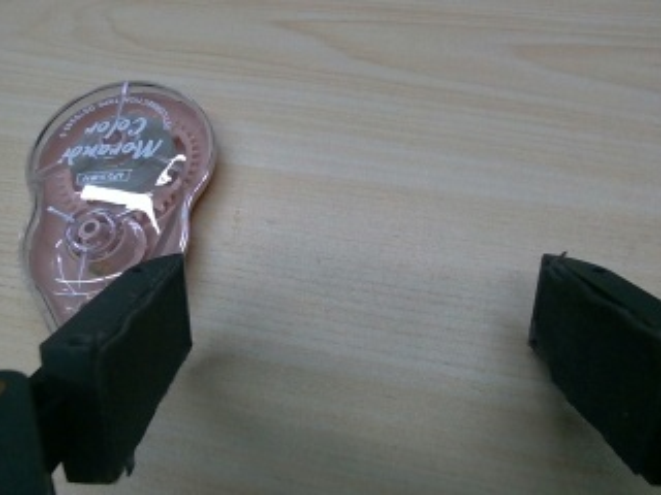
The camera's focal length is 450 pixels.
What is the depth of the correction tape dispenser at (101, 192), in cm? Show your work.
True span ≈ 5.7 cm
Edge pixels: (25, 238), (209, 127)
Apparent span = sqrt((209 - 25)^2 + (238 - 127)^2) = 215 px
Distance from the camera = focal length * true span / apparent span = 450 * 5.7 / 215 = 11.9 cm
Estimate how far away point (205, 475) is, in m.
0.10
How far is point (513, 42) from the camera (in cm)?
16.0
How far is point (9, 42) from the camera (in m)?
0.17
